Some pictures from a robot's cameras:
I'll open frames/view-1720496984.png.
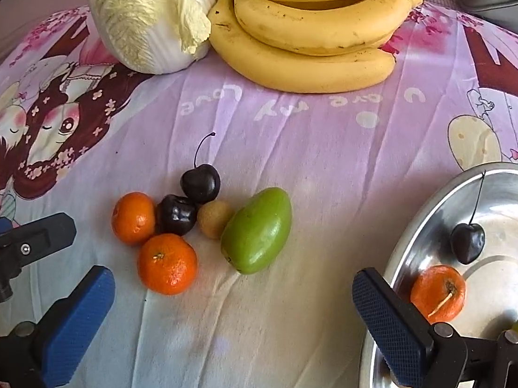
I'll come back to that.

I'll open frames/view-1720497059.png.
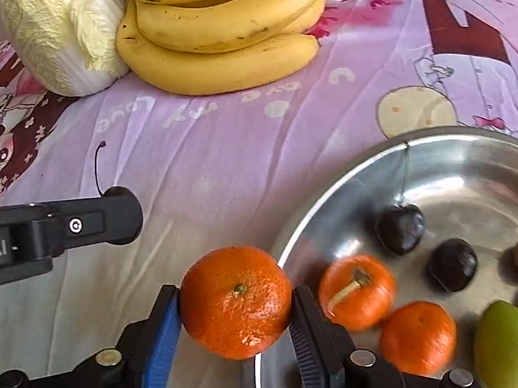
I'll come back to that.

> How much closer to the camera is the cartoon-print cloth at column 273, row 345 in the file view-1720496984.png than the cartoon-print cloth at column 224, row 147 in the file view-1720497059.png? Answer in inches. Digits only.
3.0
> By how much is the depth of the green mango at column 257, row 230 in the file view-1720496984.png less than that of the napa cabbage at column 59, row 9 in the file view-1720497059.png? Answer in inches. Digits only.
1.5
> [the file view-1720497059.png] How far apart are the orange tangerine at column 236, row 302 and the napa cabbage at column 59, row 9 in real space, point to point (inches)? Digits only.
9.7
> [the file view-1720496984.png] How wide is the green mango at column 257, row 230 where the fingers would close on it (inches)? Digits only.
1.4
